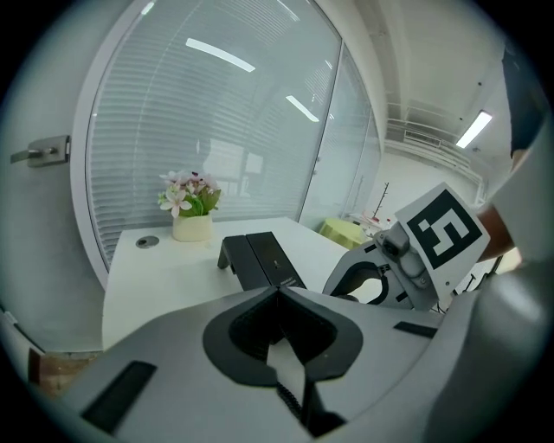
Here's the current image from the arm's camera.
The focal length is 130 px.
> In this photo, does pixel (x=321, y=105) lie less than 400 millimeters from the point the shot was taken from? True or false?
false
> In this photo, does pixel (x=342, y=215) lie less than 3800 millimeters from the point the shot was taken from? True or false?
true
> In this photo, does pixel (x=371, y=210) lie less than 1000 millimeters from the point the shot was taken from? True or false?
false
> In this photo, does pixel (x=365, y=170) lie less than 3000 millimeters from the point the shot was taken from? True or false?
true
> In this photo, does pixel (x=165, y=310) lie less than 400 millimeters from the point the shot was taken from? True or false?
true
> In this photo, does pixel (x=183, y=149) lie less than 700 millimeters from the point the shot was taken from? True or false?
true
